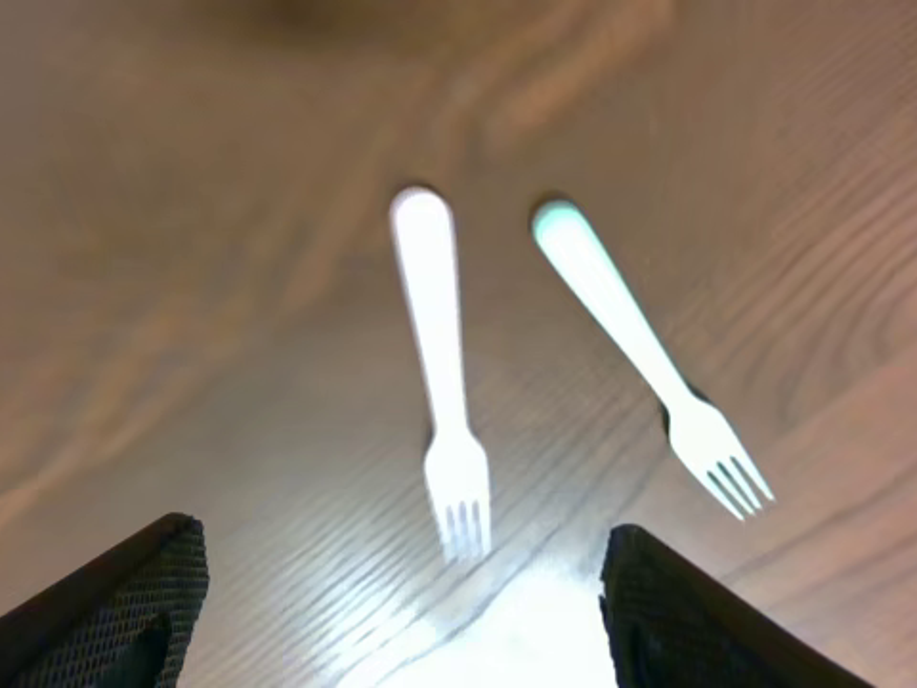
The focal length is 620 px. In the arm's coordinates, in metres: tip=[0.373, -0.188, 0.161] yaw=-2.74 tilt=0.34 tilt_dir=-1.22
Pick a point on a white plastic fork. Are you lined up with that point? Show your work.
White plastic fork: at (707, 448)
Going straight down, the gripper lands at: (393, 383)
Gap right in the picture ≈ 0.142 m
Gap up in the picture ≈ -0.029 m
Picture right, in the arm's axes = (cos(yaw), sin(yaw)) = (cos(-2.74), sin(-2.74)) = (-0.920, -0.391)
Picture up, in the arm's axes = (-sin(yaw), cos(yaw)) = (0.391, -0.920)
Move = gap right × picture right + gap up × picture up = 0.142 × (-0.920, -0.391) + (-0.029) × (0.391, -0.920) = (-0.142, -0.029) m
New position = tip + move = (0.373, -0.188) + (-0.142, -0.029) = (0.231, -0.217) m
Length of the move = √((-0.142)² + (-0.029)²) = 0.145 m
Lined up (within 0.02 m)? 0.145 ≥ 0.02, so no
